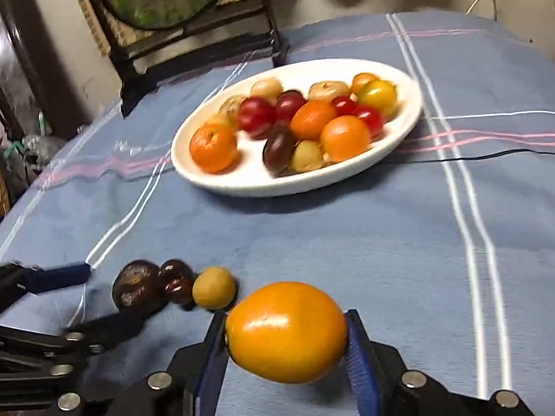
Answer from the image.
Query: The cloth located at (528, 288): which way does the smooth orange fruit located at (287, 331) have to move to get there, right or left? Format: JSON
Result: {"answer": "right"}
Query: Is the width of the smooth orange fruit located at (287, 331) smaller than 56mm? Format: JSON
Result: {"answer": true}
